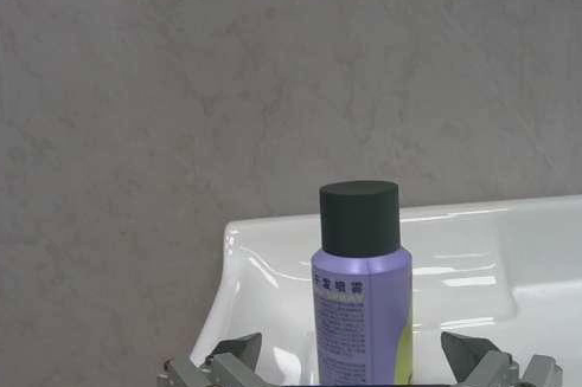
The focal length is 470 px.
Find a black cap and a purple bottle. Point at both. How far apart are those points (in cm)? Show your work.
Black cap: pixel (359, 208), depth ≈ 18.8 cm
Purple bottle: pixel (363, 266), depth ≈ 18.9 cm
Difference across the image ≈ 2.4 cm
Depth difference = 18.9 − 18.8 = 0.1 cm
Straight-line distance = √(difference across the image² + depth difference²) = √(2.4² + 0.1²) = 2.4 cm
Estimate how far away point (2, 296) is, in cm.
39.0
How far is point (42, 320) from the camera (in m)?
0.398
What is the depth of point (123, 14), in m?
0.332
